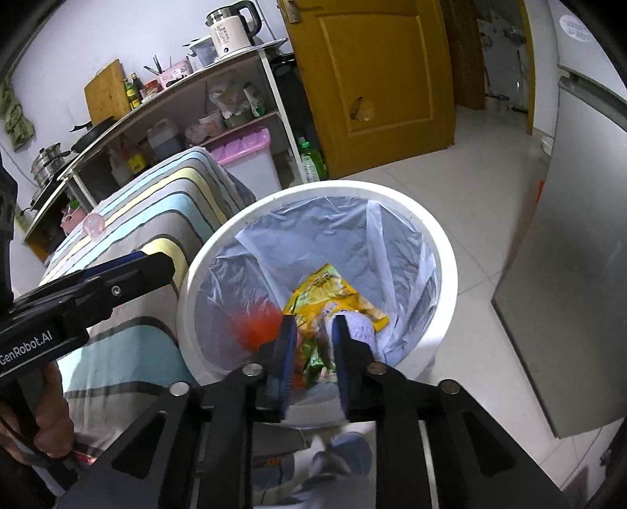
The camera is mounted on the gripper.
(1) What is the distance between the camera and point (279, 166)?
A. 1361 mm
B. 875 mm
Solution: A
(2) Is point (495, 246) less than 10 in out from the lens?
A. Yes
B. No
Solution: B
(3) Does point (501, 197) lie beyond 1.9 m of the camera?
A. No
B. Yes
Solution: A
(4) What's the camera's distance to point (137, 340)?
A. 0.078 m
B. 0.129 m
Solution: B
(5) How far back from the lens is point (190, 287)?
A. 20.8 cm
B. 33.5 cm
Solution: A
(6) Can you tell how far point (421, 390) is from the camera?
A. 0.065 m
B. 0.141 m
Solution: A
